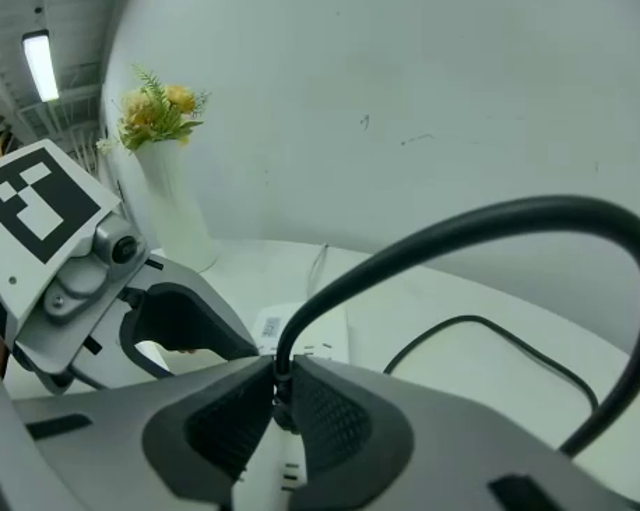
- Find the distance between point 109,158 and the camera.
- 1806 millimeters
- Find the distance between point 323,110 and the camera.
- 321 millimeters
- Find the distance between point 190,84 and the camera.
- 461 millimeters
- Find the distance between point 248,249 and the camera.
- 432 millimeters
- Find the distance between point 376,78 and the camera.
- 256 millimeters
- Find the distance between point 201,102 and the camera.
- 259 millimeters
